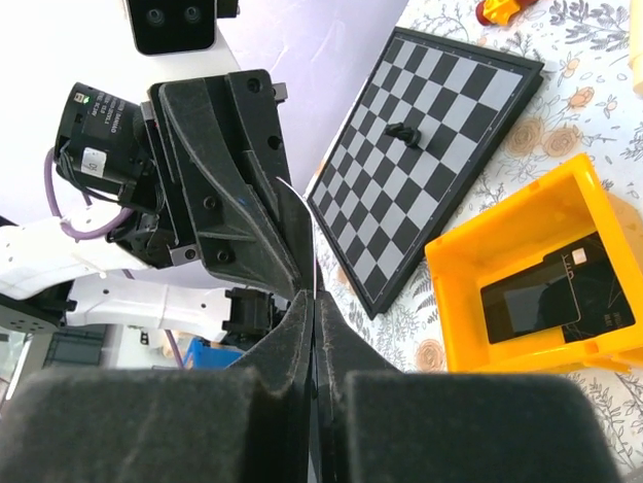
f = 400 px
I need to know if the surface at (x=587, y=170) is closer than 20 cm to the camera. Return JSON. -> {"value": false}
I need to know if the surface at (x=181, y=172) is closer than 50 cm to the camera. Return JSON. -> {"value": true}
I need to know if the surface at (x=421, y=229) is closer than 100 cm to the camera. Return JSON. -> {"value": true}
I need to know if the surface at (x=233, y=383) is closer than 2 cm to the camera. Return JSON. -> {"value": false}
I need to know if the surface at (x=606, y=422) is closer than 60 cm to the camera. Return JSON. -> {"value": true}
I need to know if the surface at (x=165, y=392) is closer than 2 cm to the camera. Return JSON. -> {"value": false}
Camera-to-surface at (x=586, y=343) range (cm)? Return JSON. -> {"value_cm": 22.0}
Using depth, how far is the surface at (x=587, y=170) from the surface at (x=233, y=383) (cm)? Return JSON. -> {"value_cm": 27.7}
